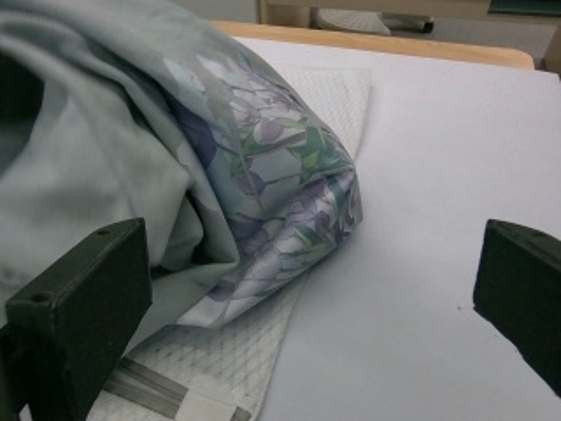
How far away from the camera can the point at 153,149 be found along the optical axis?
0.152m

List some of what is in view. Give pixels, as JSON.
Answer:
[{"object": "mesh bag", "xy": [213, 369]}]

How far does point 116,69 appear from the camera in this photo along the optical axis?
148 mm

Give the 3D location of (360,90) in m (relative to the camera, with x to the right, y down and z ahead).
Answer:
(0.070, -0.105, 0.334)

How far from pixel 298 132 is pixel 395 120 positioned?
0.167 metres

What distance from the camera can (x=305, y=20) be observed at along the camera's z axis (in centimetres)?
167.2

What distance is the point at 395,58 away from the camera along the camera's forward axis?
393mm

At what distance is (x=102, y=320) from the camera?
74 millimetres

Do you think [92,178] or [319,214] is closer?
[92,178]

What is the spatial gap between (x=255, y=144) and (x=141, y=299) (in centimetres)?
9.5

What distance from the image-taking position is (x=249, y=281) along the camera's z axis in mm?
183

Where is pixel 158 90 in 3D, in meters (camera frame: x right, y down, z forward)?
(-0.050, -0.049, 0.156)

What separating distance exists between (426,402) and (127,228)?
0.486 feet

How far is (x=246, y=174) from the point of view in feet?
0.558

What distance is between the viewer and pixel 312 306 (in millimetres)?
199

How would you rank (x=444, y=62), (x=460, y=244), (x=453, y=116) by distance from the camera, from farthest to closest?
1. (x=444, y=62)
2. (x=453, y=116)
3. (x=460, y=244)

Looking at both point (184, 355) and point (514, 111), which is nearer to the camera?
point (184, 355)
